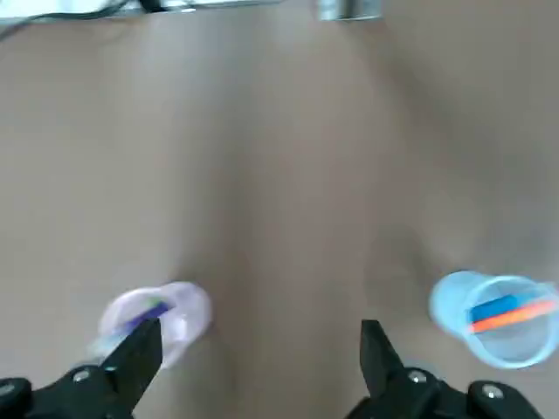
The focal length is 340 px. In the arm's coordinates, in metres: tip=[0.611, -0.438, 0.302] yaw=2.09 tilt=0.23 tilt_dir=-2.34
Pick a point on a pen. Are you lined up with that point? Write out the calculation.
Pen: pixel (494, 306)
Where the gripper would land: (293, 273)
Error right in the picture ~ 0.237 m
Error up in the picture ~ -0.036 m
Picture right, in the arm's axes = (cos(yaw), sin(yaw)) = (cos(2.09), sin(2.09)) = (-0.496, 0.868)
Picture up, in the arm's axes = (-sin(yaw), cos(yaw)) = (-0.868, -0.496)
Move = error right * picture right + error up * picture up = 0.237 * (-0.496, 0.868) + (-0.036) * (-0.868, -0.496) = (-0.086, 0.224) m
Goal = tip + move = (0.611, -0.438) + (-0.086, 0.224) = (0.525, -0.214) m
Distance to move = sqrt((-0.086)**2 + 0.224**2) = 0.240 m
Lined up (within 0.02 m)? 0.240 >= 0.02, so no
